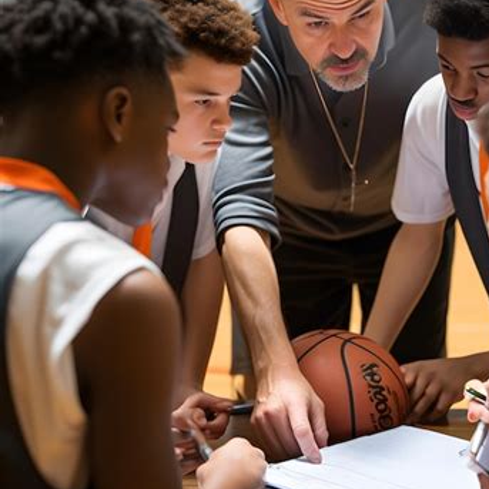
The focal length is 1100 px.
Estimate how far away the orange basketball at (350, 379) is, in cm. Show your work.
Endpoints: (333, 329), (372, 434)
Actual size ≈ 22.1 cm
Size in the image = sqrt((372 - 333)^2 + (434 - 329)^2) = 112 px
Depth = focal length * actual size / size in the image = 1100 * 22.1 / 112 = 217.1 cm
